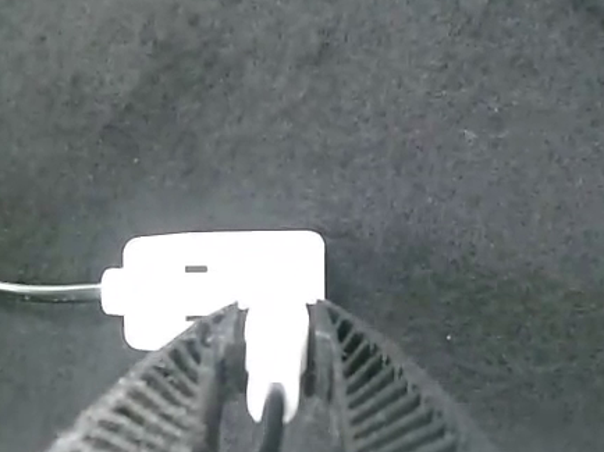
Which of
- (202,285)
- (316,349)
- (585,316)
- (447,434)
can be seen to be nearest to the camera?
(447,434)

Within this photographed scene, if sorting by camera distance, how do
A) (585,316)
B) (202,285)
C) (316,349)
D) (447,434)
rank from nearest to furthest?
(447,434) < (316,349) < (202,285) < (585,316)

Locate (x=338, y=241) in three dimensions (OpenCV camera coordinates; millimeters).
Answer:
(10, 4, 169)

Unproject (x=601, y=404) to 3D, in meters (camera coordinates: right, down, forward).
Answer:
(0.078, 0.046, 0.162)

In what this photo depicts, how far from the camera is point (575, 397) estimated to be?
163 mm

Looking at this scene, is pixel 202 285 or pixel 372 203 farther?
pixel 372 203

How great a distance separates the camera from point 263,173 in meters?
0.172

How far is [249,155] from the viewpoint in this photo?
0.173 meters

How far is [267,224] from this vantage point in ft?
0.561

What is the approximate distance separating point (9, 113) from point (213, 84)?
0.057 meters

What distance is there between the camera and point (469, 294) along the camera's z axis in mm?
166

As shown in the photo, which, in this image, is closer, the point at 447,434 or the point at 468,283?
the point at 447,434

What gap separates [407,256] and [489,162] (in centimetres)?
3.3

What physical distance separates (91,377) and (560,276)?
0.128m

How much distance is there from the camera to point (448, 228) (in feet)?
0.551

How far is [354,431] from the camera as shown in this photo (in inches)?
3.74

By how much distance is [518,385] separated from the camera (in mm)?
164

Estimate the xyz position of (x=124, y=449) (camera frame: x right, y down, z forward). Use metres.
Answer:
(-0.025, 0.032, 0.089)

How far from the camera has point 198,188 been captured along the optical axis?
0.173 metres

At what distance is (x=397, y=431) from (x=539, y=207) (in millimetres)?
95

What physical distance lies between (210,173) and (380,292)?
56 millimetres

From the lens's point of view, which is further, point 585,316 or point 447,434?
point 585,316

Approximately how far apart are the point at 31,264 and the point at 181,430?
0.330ft
